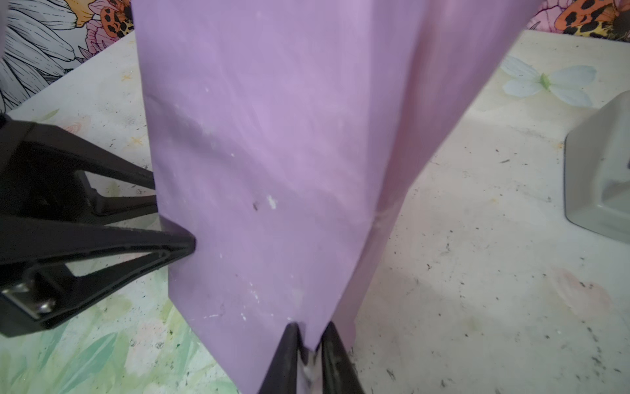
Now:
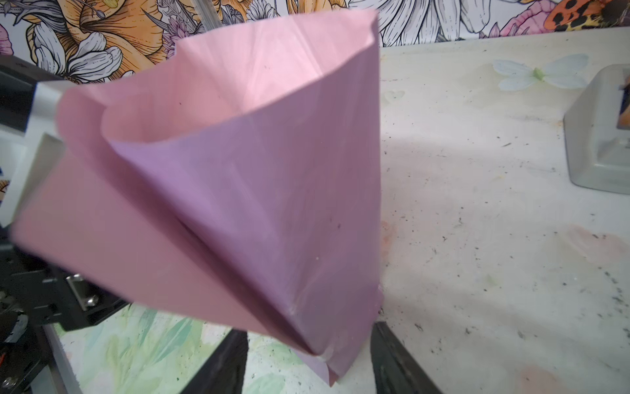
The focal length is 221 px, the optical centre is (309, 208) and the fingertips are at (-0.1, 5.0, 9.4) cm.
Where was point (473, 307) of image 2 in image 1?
[452, 354]
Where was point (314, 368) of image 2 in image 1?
out of view
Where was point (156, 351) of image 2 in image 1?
[62, 379]
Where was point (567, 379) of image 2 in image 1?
out of view
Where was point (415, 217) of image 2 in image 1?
[399, 236]
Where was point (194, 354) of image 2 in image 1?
[114, 386]
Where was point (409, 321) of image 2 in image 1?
[381, 366]
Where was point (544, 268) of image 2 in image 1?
[528, 316]
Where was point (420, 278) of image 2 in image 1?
[398, 313]
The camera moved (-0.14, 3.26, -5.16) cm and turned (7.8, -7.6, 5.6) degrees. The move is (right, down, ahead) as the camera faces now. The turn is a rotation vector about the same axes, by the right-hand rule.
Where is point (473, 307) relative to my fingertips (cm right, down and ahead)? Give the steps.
Match in image 1: (452, 354)
Lens distortion: small
Without the rotation = (452, 354) rotated by (-7.8, 7.6, -5.6) degrees = (537, 403)
Parallax in y = 403 - 307 = 96 px
Pixels from centre = 403 - 208 = 195 px
Depth = (focal length * move down - pixels from centre * move ahead) / parallax = (221 * 3.26 - 195 * (-5.16)) / 96 = (720.46 - (-1006.2)) / 96 = 1726.66 / 96 = 18.0 cm
Right of the camera: about 13.5 cm
Down from the camera: about 7.5 cm
From the fingertips = (right, down, depth) - fingertips = (13.5, 7.5, 18.0) - (-0.1, 5.0, 9.4) = (13.6, 2.5, 8.6) cm
Would closing now pinch that exact spot? no
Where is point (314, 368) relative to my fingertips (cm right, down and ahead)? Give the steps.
Match in image 1: out of view, so can't triangulate
Depth: about 18.5 cm
Right of the camera: about 0.4 cm
Down from the camera: about 12.5 cm
From the fingertips = (right, down, depth) - fingertips = (0.4, 12.5, 18.5) - (-0.1, 5.0, 9.4) = (0.5, 7.5, 9.1) cm
Would closing now pinch that exact spot? no
